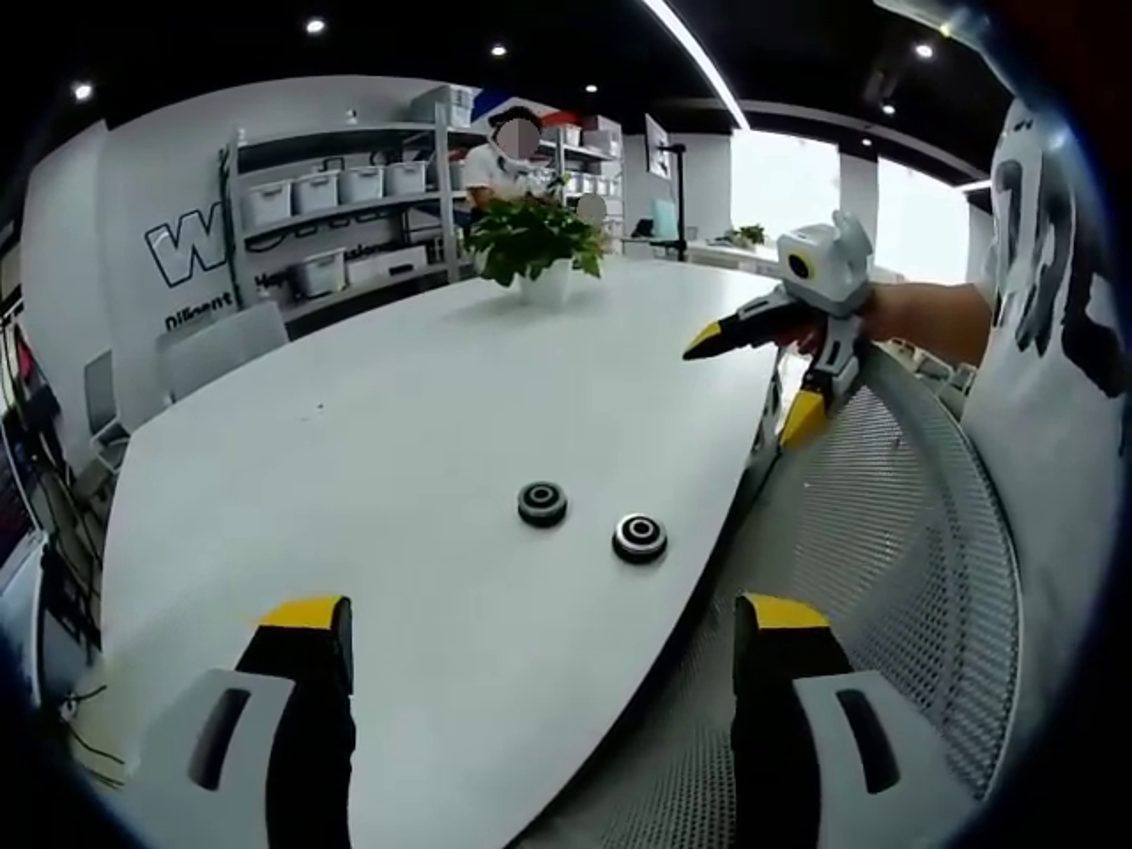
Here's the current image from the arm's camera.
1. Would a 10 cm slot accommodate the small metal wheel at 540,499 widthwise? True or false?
true
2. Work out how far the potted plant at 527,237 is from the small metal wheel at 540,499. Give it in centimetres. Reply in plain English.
Around 73.6 cm.
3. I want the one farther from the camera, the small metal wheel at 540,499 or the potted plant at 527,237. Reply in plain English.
Probably the potted plant.
